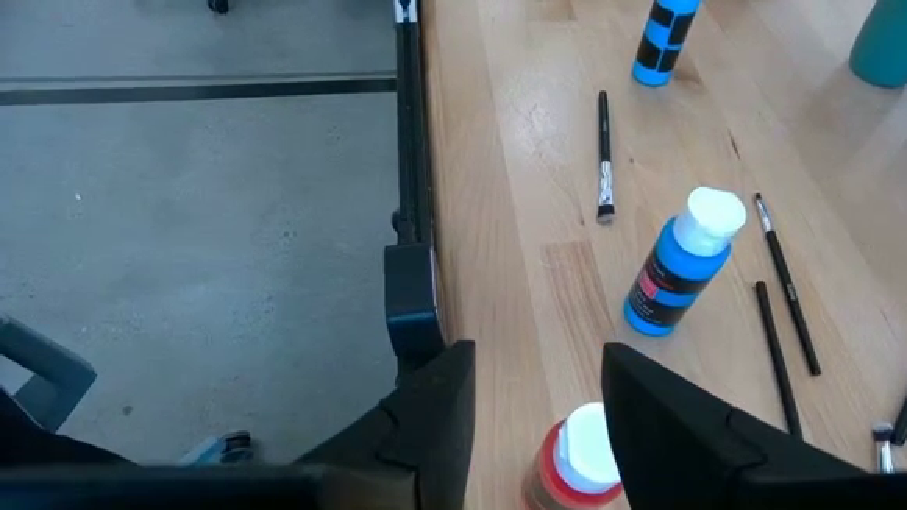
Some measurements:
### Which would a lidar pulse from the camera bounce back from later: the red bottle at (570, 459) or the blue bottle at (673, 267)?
the blue bottle

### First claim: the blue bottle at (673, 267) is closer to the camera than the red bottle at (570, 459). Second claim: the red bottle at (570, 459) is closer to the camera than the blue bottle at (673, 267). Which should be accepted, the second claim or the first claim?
the second claim

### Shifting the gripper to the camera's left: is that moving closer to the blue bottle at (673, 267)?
no

